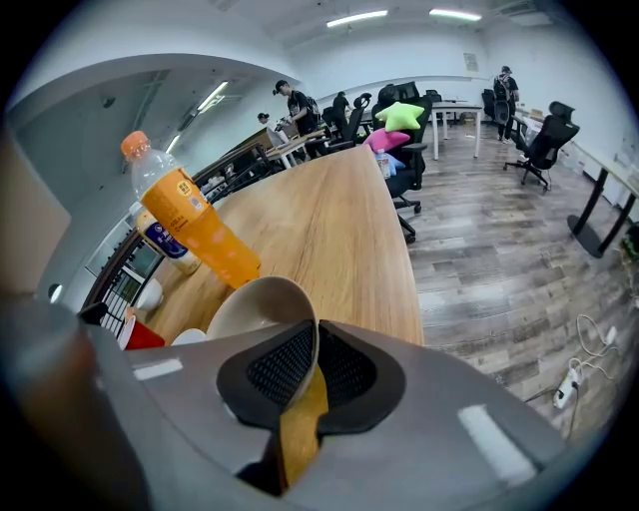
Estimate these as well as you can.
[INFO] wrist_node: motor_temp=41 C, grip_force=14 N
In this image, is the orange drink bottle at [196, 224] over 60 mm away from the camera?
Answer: Yes
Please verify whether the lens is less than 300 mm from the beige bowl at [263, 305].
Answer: Yes
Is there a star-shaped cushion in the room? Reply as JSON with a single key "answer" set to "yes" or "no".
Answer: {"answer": "yes"}
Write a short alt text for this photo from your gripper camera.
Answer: A gripper holds a pale bowl at a wooden table with drinks on it, in an office with people and chairs in the background.
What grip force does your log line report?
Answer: 14 N
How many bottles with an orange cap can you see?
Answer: There is one bottle with an orange cap.
